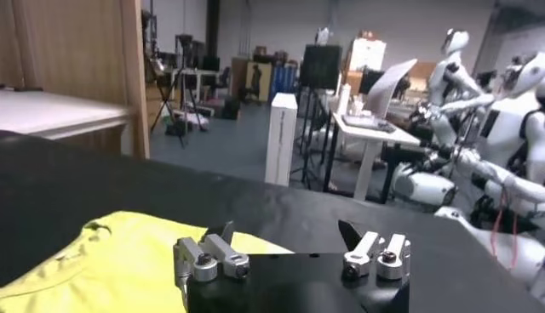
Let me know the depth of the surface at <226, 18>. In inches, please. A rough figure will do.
About 213 in

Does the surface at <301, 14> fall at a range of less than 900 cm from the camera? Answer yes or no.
Yes

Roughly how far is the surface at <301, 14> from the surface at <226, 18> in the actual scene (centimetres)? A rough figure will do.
About 146 cm

